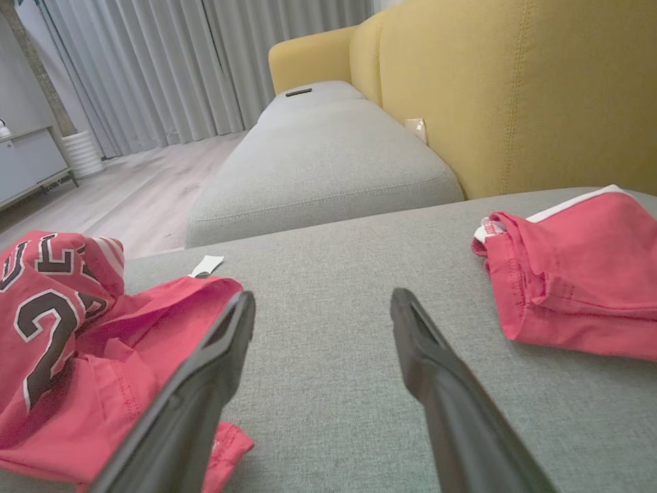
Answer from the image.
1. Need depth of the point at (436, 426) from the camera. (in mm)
70mm
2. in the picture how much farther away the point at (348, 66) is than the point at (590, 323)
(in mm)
2397mm
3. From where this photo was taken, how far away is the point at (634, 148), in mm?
529mm
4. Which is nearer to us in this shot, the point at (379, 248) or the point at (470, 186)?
the point at (379, 248)
